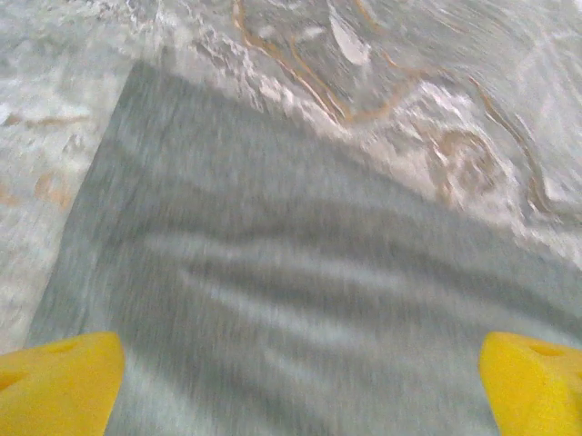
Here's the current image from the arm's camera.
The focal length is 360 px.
Straight-line distance, the surface at (304, 139) to the surface at (159, 383), in centimeters?
Answer: 14.1
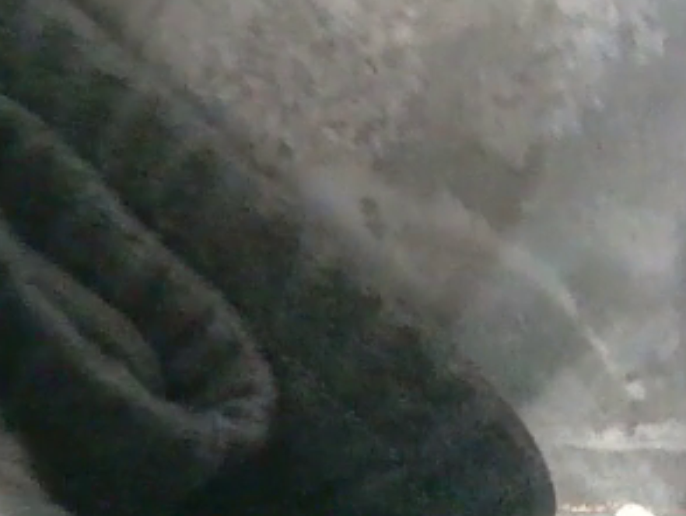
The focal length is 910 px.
Straight-line distance, the surface at (654, 269) to the surface at (190, 78), in centimeters?
Answer: 5.6
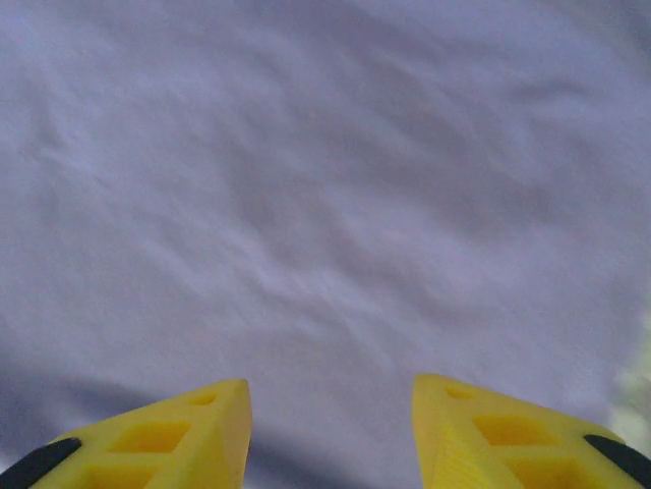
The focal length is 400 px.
Straight-line distance, the surface at (387, 218) to the surface at (287, 387), in centimeters?
Answer: 7.5
